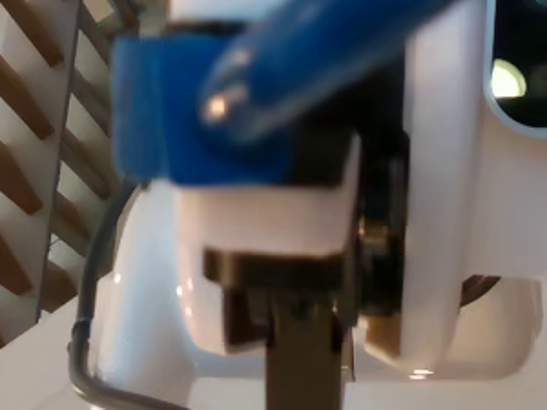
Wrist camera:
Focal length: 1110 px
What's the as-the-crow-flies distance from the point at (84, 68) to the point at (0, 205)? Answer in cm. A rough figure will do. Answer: approximately 57 cm
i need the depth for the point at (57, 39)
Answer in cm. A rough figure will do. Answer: approximately 315 cm
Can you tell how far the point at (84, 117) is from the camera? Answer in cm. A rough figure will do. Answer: approximately 326 cm
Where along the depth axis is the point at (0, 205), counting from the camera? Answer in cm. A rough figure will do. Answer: approximately 289 cm
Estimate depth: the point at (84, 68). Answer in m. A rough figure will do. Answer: approximately 3.26 m
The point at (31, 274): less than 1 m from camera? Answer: no
